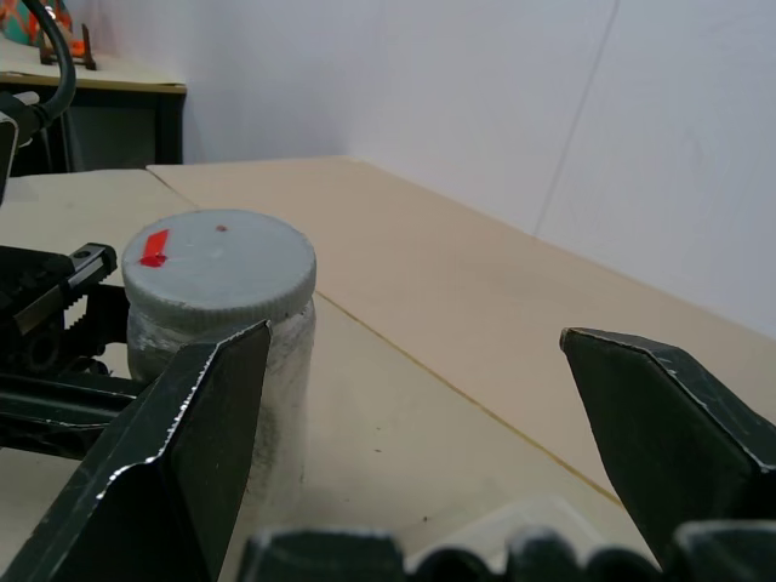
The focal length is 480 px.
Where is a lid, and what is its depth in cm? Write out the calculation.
Location: (203, 269)
Edge pixels: (123, 281), (315, 256)
Size in the image = √((315 - 123)² + (281 - 256)²) = 194 px
True size ≈ 5.2 cm
Distance from the camera = focal length · true size / size in the image = 480 · 5.2 / 194 = 12.9 cm
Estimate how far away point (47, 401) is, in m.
0.120
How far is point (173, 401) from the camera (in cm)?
6.4
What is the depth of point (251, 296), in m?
0.125
